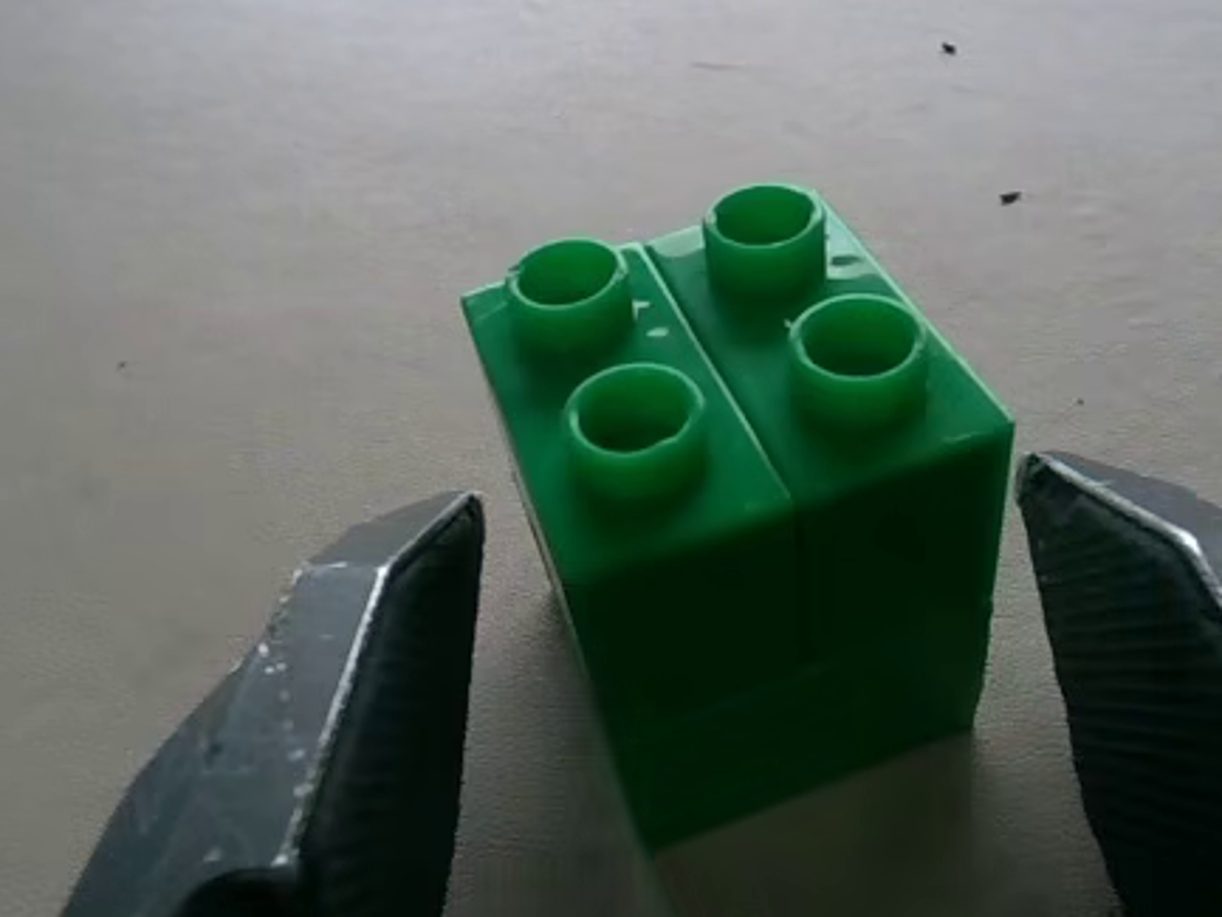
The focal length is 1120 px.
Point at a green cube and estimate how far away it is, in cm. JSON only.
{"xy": [763, 466], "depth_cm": 8.4}
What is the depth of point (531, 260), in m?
0.101
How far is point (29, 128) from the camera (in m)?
0.225
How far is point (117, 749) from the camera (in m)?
0.108
